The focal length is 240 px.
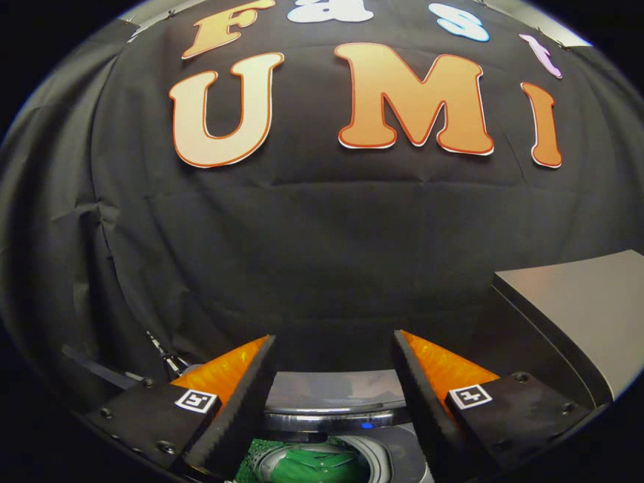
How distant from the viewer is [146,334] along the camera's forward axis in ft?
1.94

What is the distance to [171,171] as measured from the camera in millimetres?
528

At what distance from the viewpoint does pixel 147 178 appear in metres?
0.54

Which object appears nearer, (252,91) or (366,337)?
(252,91)

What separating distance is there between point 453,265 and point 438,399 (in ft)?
1.88

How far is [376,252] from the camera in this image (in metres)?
0.56

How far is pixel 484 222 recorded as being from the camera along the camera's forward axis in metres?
0.51

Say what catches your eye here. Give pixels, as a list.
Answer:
- small square black-and-white marker (194, 401)
- small grey-and-silver washing machine (340, 401)
- flat grey panel (590, 300)
- tiny blue light (366, 426)

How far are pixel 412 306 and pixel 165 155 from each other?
32.91 inches

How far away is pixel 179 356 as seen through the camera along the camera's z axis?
682 millimetres

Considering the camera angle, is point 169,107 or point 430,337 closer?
point 169,107

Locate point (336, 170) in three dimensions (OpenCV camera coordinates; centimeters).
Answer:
(3.0, -17.7, 49.6)

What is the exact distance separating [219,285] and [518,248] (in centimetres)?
88.4

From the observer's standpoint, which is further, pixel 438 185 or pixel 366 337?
pixel 366 337

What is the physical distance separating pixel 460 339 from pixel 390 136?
0.75m

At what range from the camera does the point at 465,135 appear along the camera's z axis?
43.5 cm

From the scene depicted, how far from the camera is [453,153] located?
45.6 cm

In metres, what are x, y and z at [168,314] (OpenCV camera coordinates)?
(-0.538, 0.293, 0.666)
